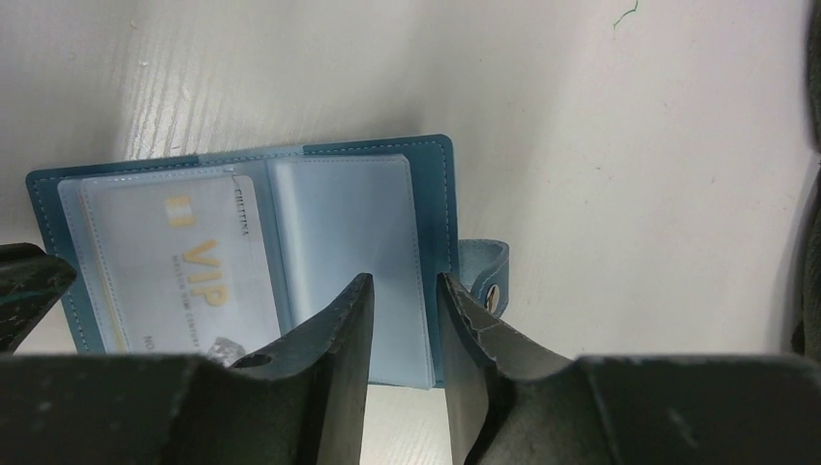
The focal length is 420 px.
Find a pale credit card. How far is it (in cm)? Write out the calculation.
Position in the image: (175, 228)
Edges: (102, 280), (265, 254)
Size in pixels = sqrt((265 - 102)^2 + (280 - 254)^2) = 165 px
Physical size: about 5.9 cm
Distance from the camera = focal length * physical size / size in pixels = 420 * 5.9 / 165 = 15.0 cm
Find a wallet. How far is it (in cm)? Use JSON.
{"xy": [215, 242], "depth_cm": 15.8}
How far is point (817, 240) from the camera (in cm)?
24.7
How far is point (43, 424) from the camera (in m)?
0.03
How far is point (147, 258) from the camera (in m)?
0.15
